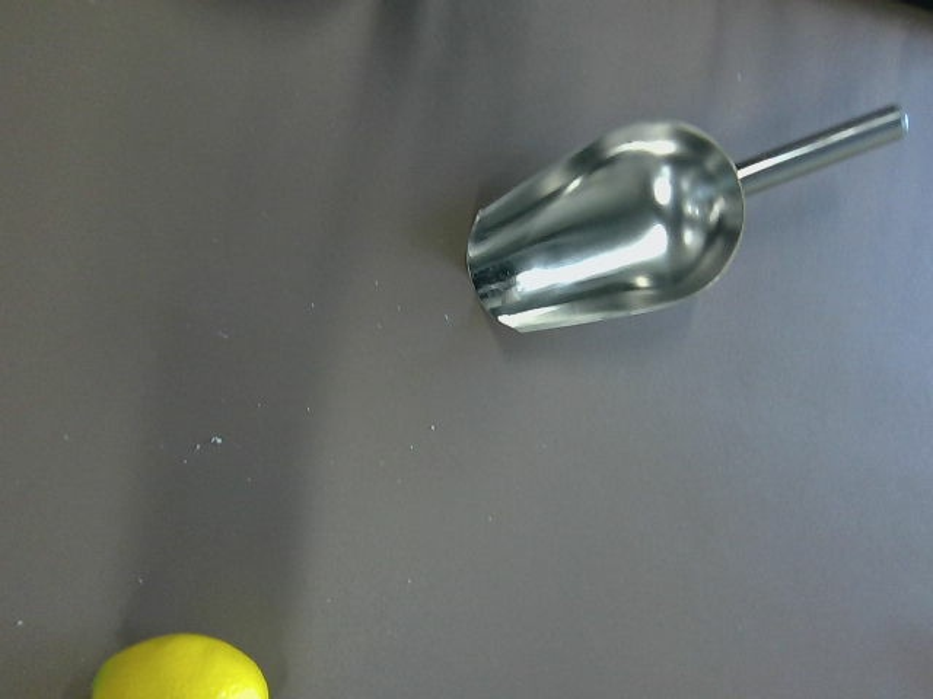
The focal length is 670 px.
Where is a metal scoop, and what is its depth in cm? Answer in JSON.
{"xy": [627, 226], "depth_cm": 36.7}
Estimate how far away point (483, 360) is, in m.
0.39
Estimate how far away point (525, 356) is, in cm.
38.7
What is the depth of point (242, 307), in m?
0.37
